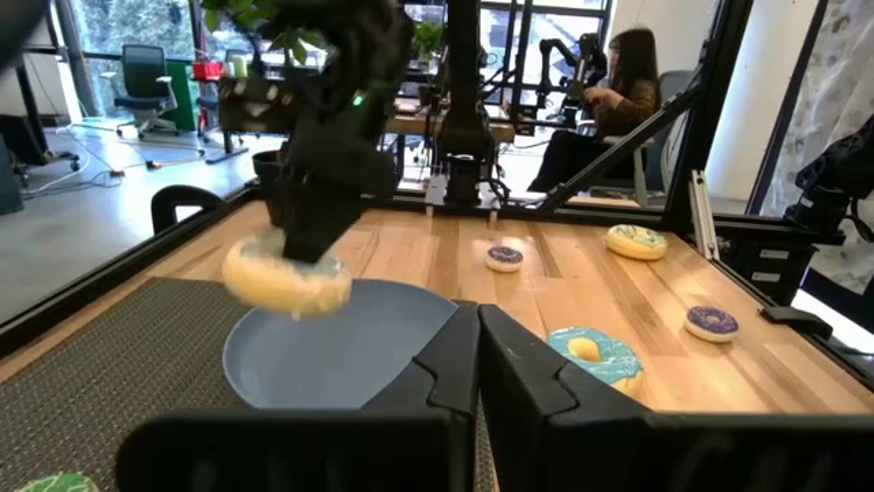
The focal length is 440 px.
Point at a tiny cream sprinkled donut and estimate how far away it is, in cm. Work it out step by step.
Position in the image: (505, 258)
Edges: (486, 259), (522, 259)
Size in pixels = 522 - 486 = 36 px
True size ≈ 4.6 cm
Depth = focal length * true size / size in pixels = 440 * 4.6 / 36 = 56.2 cm
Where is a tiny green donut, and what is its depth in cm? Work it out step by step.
Position in the image: (617, 368)
Edges: (556, 330), (641, 378)
Size in pixels = sqrt((641 - 556)^2 + (378 - 330)^2) = 98 px
True size ≈ 7.5 cm
Depth = focal length * true size / size in pixels = 440 * 7.5 / 98 = 33.7 cm
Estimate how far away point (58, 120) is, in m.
3.64
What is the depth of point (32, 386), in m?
0.32
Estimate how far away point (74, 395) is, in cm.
31.2
